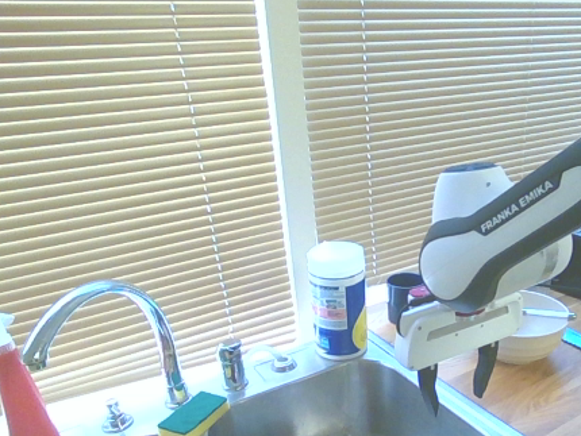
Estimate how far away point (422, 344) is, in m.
0.68
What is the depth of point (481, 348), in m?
0.77
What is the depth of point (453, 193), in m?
0.62
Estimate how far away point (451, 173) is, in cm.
62.3
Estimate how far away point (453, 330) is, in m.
0.70
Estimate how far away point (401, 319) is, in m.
0.67
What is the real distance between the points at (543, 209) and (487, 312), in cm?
29.7
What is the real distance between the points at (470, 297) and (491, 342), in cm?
25.3
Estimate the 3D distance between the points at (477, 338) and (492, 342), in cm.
4.1
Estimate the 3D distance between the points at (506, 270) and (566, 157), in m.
0.12
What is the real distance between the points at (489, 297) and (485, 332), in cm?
21.5
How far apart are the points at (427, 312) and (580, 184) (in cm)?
29.6
